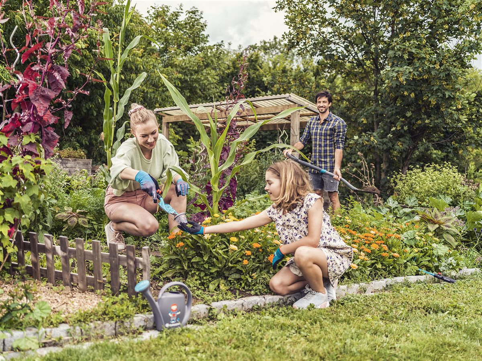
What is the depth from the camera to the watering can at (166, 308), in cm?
238.5
